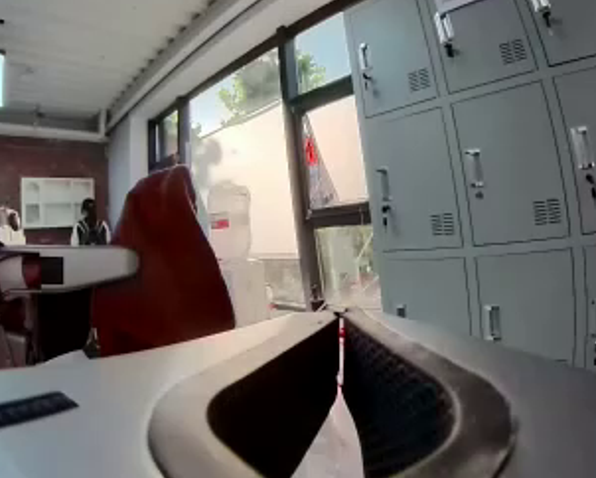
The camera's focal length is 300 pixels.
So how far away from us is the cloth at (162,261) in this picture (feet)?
0.7 ft

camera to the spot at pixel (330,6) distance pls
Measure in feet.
5.5 ft

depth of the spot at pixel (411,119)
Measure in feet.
2.7 ft

